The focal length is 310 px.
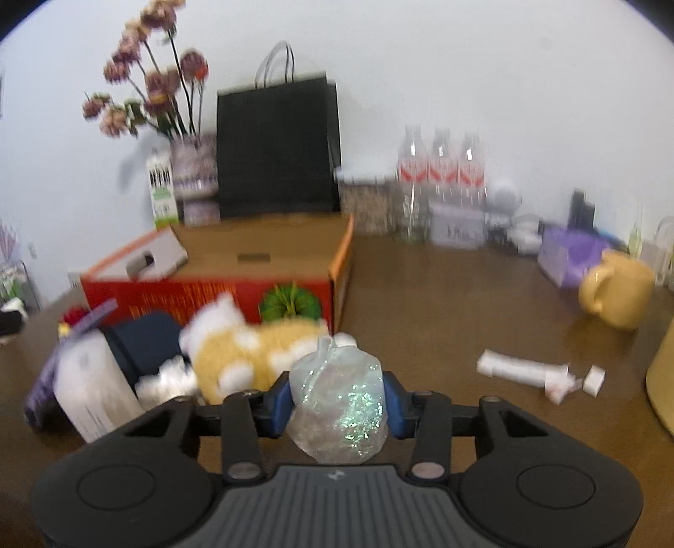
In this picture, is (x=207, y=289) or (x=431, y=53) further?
(x=431, y=53)

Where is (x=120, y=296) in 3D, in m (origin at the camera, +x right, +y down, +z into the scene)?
(-0.243, -0.009, 0.290)

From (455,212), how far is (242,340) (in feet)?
1.58

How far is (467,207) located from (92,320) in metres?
0.64

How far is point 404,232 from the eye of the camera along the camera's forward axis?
1.866 feet

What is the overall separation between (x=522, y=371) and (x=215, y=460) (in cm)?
25.6

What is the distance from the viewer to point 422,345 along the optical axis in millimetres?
290

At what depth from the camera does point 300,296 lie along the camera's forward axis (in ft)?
0.88

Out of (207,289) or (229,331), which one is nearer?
(229,331)

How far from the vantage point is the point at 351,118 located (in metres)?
0.60

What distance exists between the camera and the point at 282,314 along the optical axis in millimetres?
280

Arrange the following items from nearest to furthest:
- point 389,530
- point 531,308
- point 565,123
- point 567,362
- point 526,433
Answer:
point 389,530 < point 526,433 < point 567,362 < point 531,308 < point 565,123

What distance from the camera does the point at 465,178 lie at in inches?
22.45

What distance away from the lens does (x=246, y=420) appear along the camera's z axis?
0.08 metres

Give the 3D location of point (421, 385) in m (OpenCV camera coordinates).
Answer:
(0.068, 0.065, 0.242)

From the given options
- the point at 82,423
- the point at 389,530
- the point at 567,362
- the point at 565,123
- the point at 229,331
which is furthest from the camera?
the point at 565,123

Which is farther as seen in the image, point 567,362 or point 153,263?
point 153,263

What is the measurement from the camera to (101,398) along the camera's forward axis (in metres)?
0.13

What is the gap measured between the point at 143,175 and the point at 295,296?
2.702 ft

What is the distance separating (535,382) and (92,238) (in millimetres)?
1332

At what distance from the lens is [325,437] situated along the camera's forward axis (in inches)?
4.13

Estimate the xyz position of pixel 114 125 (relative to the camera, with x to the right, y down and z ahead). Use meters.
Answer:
(-0.489, -0.391, 0.470)

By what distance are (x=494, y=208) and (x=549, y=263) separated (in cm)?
20.4
